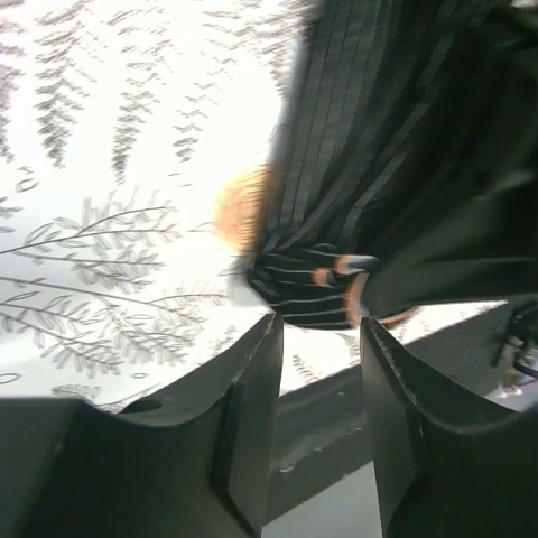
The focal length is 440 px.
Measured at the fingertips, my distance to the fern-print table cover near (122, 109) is 92 mm.
